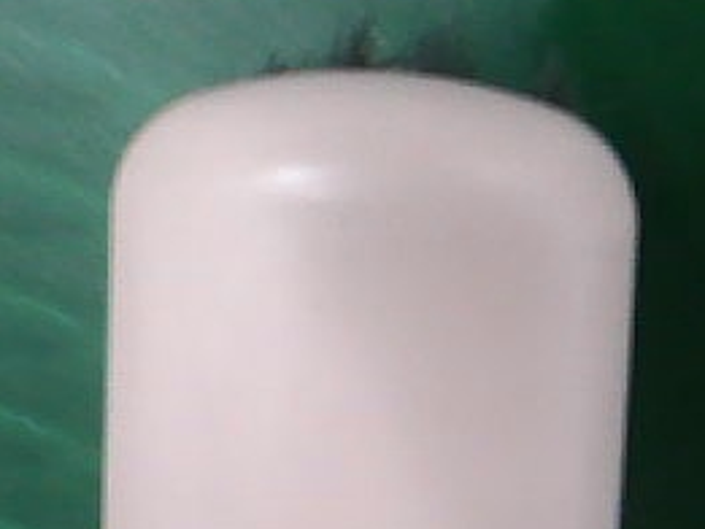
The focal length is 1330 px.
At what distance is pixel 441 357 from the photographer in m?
0.091

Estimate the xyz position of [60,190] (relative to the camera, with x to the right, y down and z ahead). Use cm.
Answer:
(-4.6, -1.2, 21.1)

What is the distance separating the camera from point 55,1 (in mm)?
205

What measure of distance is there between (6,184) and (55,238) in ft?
0.037

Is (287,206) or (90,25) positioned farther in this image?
(90,25)

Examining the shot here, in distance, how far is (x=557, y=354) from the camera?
0.095 metres

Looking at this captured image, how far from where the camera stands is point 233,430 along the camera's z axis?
0.092 metres

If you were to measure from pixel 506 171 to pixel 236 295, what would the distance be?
2.1cm

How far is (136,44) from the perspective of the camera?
204mm

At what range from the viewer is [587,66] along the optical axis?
0.196 meters

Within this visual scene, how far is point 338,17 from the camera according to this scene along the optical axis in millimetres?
199

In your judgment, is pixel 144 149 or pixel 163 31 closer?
pixel 144 149

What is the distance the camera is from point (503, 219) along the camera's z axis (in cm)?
9.3

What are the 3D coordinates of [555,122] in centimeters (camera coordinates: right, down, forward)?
(1.5, -1.0, 9.9)

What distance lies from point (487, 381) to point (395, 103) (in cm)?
2.1

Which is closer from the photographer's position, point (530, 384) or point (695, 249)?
point (530, 384)

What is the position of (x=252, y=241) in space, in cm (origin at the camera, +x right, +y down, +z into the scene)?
(-0.7, -0.2, 9.2)

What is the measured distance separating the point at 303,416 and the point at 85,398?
13.3 cm

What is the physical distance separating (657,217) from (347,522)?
12.1 centimetres

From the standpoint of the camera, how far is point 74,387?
216mm
